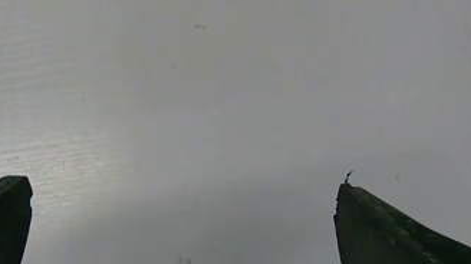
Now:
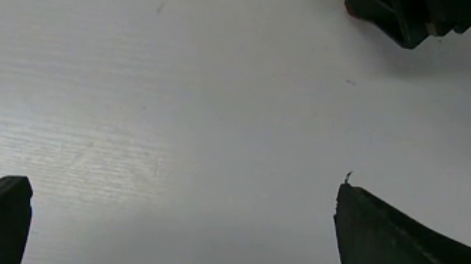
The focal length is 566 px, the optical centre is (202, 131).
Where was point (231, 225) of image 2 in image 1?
[124, 200]
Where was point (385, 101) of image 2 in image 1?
[240, 33]
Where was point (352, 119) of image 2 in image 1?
[213, 60]
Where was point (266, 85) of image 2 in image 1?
[117, 52]
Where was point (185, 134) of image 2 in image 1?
[51, 125]
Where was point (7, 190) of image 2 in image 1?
on the gripper
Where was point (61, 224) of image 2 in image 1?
out of view
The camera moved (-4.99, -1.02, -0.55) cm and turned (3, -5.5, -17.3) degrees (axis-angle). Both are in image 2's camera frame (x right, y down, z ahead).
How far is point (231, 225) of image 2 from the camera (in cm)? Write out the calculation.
In image 1: (124, 200)
Lens distortion: small
With the camera's turn undone = (124, 200) rotated by (-3, 5.5, 17.3) degrees = (156, 211)
Parallax in x = 156 − 231 = -75 px
Pixels from centre = 156 − 202 = -46 px
Depth = (focal length × move right − pixels from centre × move ahead) / parallax = (566 × (-4.99) − (-46) × (-0.55)) / (-75) = (-2824.34 − 25.3) / (-75) = -2849.64 / (-75) = 38.0 cm
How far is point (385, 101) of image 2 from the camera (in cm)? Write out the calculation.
In image 1: (240, 33)
Lens distortion: small
With the camera's turn undone = (240, 33) rotated by (-3, 5.5, 17.3) degrees = (317, 86)
Parallax in x = 317 − 385 = -68 px
Pixels from centre = 317 − 202 = 115 px
Depth = (focal length × move right − pixels from centre × move ahead) / parallax = (566 × (-4.99) − 115 × (-0.55)) / (-68) = (-2824.34 − (-63.25)) / (-68) = -2761.09 / (-68) = 40.6 cm
